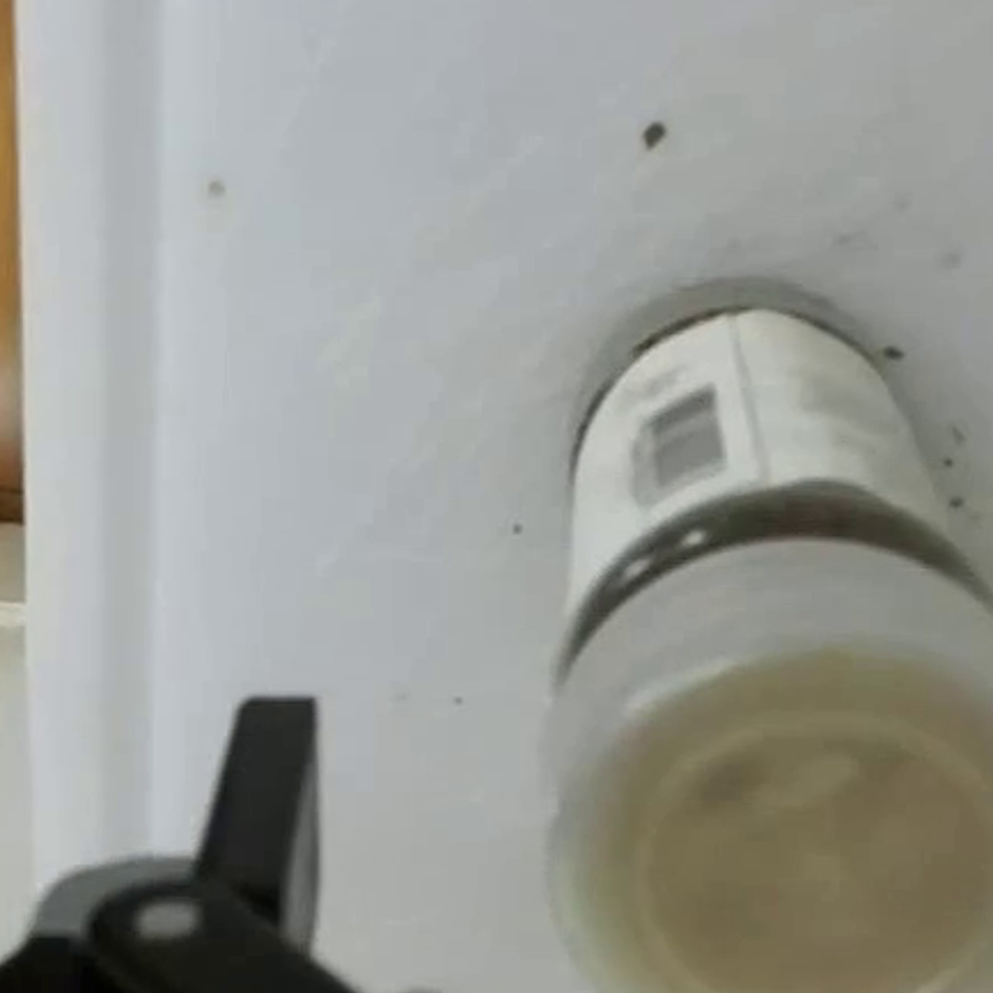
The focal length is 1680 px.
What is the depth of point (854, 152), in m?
0.222
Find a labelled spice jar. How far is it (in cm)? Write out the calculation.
Pixel: (824, 810)
Edge pixels: (555, 799), (977, 587)
Apparent size = sqrt((977 - 555)**2 + (799 - 587)**2) = 472 px
Real size ~ 4.1 cm
Distance from the camera = focal length * real size / apparent size = 1680 * 4.1 / 472 = 14.6 cm
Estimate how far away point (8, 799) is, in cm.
69.5
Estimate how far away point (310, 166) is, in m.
0.233
